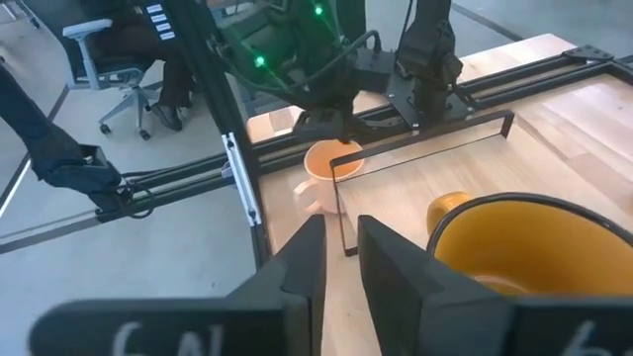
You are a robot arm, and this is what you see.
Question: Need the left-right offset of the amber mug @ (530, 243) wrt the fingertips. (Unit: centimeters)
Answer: right: 13.1 cm

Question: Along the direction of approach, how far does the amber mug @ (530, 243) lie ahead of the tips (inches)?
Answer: 3.4 in

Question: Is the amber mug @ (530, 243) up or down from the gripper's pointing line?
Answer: down

